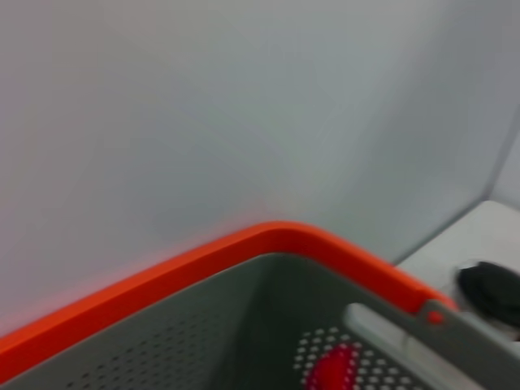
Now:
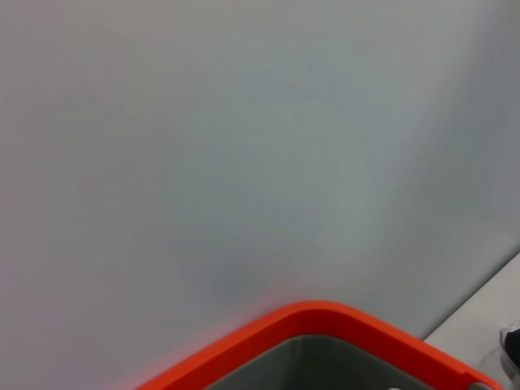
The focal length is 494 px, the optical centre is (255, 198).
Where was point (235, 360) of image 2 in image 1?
[209, 269]
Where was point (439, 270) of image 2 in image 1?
[404, 210]
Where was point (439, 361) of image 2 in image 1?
[399, 278]
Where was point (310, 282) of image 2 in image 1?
[284, 205]
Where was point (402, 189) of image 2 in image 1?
[378, 124]
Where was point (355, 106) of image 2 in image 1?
[343, 31]
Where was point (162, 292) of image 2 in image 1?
[144, 196]
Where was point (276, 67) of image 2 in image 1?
out of view
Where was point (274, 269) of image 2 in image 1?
[251, 187]
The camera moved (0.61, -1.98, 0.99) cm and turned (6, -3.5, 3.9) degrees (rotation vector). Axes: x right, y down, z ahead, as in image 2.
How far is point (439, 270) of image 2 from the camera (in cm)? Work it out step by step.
Match in image 1: (404, 210)
Lens distortion: small
Without the rotation = (404, 210) rotated by (-6, 3.5, -3.9) degrees = (441, 251)
Shift in y = 251 - 270 = -19 px
Pixels from centre = 251 - 198 = 53 px
Depth = (focal length * move down - pixels from centre * move ahead) / shift = (494 * (-1.98) - 53 * 0.99) / (-19) = (-978.12 - 52.47) / (-19) = -1030.59 / (-19) = 54.2 cm
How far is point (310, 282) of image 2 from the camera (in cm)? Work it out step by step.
Match in image 1: (284, 205)
Lens distortion: small
Without the rotation = (284, 205) rotated by (-6, 3.5, -3.9) degrees = (317, 254)
Shift in y = 254 - 282 = -28 px
Pixels from centre = 254 - 198 = 56 px
Depth = (focal length * move down - pixels from centre * move ahead) / shift = (494 * (-1.98) - 56 * 0.99) / (-28) = (-978.12 - 55.44) / (-28) = -1033.56 / (-28) = 36.9 cm
